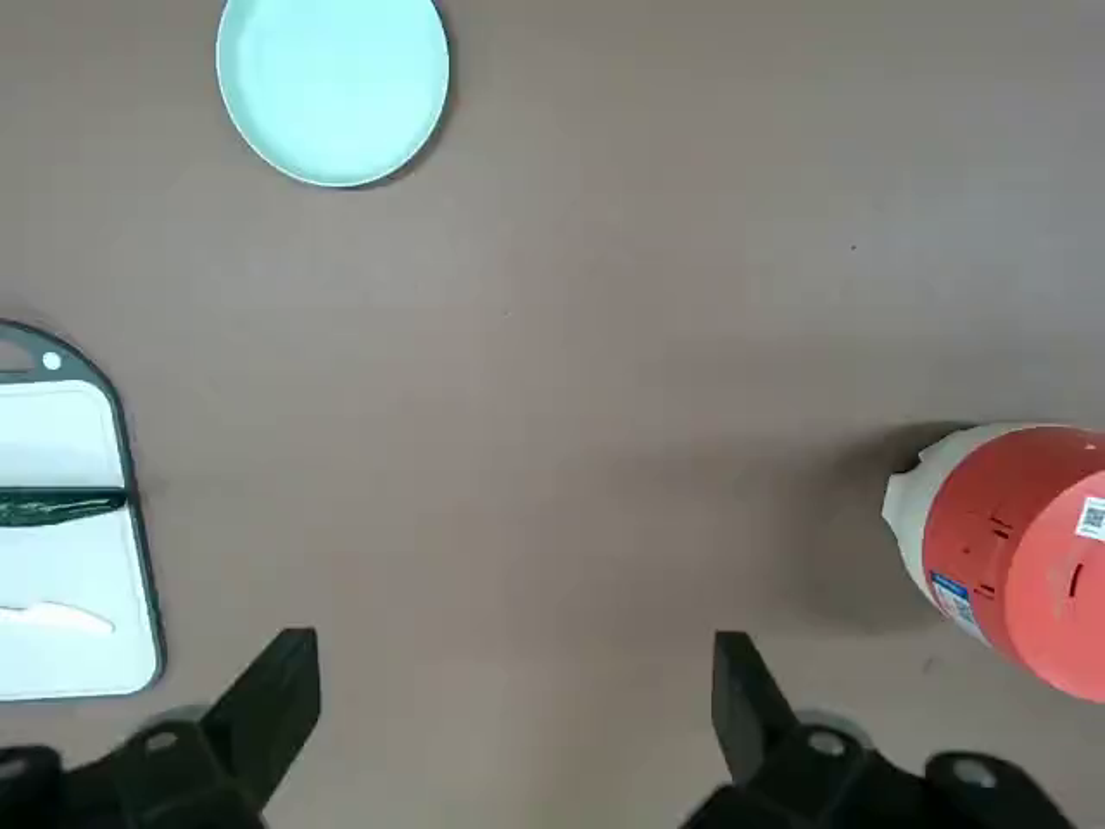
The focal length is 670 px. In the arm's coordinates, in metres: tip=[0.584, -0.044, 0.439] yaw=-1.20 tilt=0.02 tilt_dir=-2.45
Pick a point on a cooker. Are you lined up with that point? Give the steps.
Cooker: pixel (1017, 579)
Going straight down, the gripper lands at: (551, 409)
Error right in the image ≈ 0.304 m
Error up in the image ≈ -0.090 m
Image right, in the arm's axes = (cos(yaw), sin(yaw)) = (cos(-1.20), sin(-1.20)) = (0.362, -0.932)
Image up, in the arm's axes = (-sin(yaw), cos(yaw)) = (0.932, 0.362)
Move = error right × image right + error up × image up = 0.304 × (0.362, -0.932) + (-0.090) × (0.932, 0.362) = (0.026, -0.316) m
New position = tip + move = (0.584, -0.044) + (0.026, -0.316) = (0.610, -0.360) m
Distance to move = √(0.026² + (-0.316)²) = 0.317 m
Lined up (within 0.02 m)? 0.317 ≥ 0.02, so no
